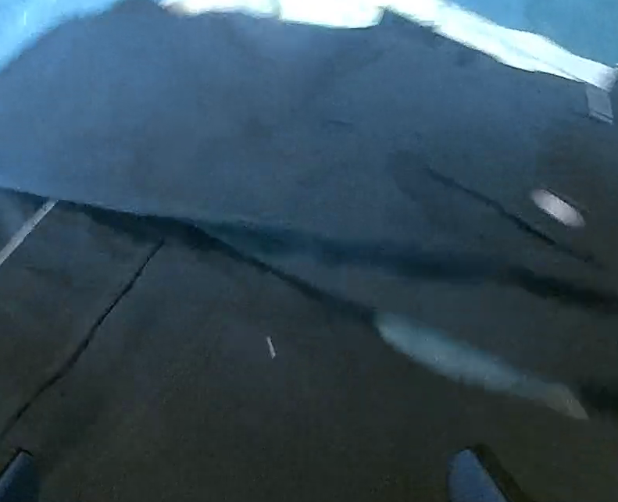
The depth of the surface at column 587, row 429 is 119 mm.
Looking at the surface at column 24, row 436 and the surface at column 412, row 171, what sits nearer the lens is the surface at column 24, row 436.
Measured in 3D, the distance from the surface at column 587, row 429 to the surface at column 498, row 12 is 328 mm.
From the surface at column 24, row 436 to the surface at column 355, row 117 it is 188 mm.
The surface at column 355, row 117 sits 212 mm from the camera.
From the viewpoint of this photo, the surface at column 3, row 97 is 280 mm away.
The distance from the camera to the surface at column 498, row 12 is 328 mm.
